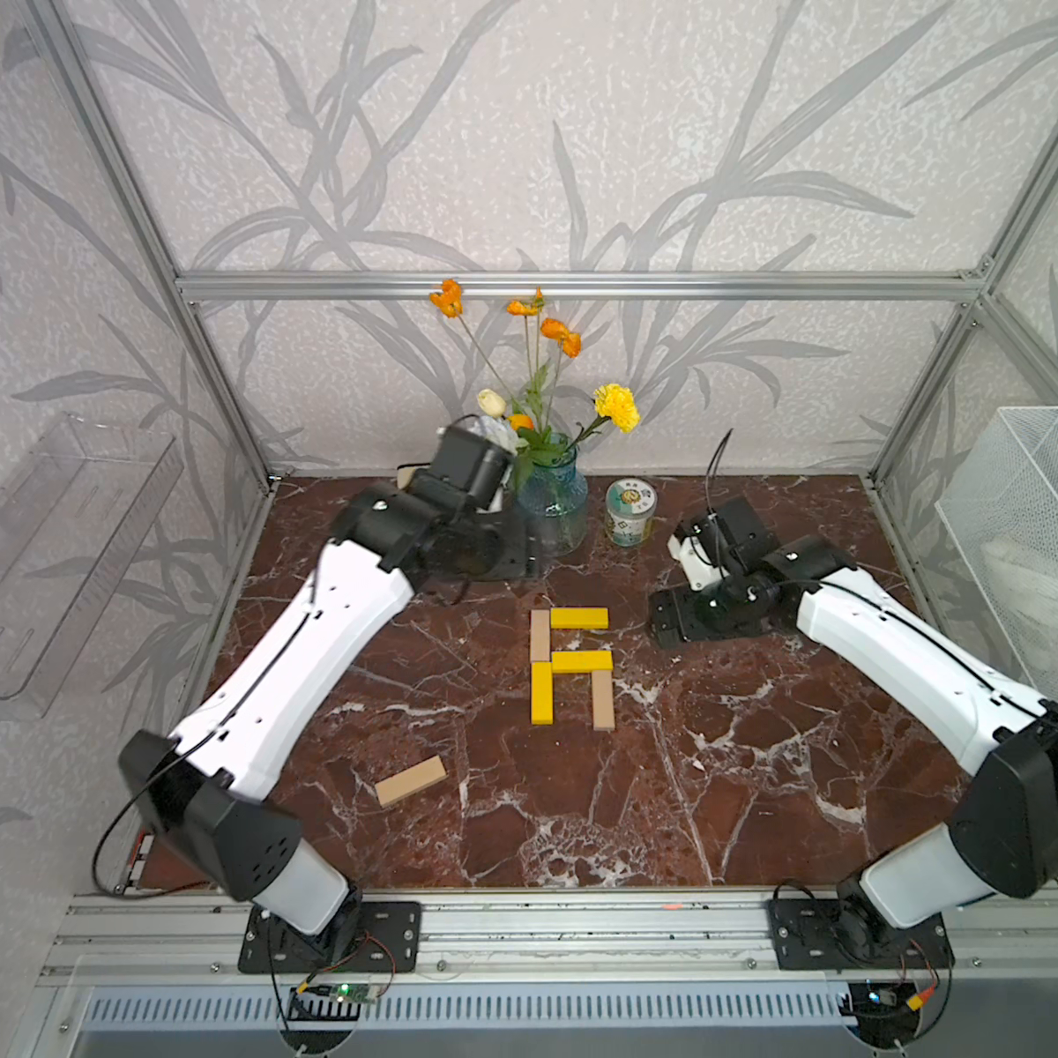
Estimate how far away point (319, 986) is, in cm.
72.4
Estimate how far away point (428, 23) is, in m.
0.74
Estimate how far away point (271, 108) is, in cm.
80.1
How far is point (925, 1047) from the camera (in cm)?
69.1
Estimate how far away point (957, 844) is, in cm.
48.7
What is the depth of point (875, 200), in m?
0.89
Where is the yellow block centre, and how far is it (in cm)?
(565, 660), 97.7 cm
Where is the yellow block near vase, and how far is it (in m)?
(559, 619), 1.032 m
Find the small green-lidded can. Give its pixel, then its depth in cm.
(630, 502), 107.9 cm
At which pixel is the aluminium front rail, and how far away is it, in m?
(602, 935), 0.766 m
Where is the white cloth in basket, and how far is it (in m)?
(1038, 591), 0.776 m
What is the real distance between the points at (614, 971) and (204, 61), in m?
1.16
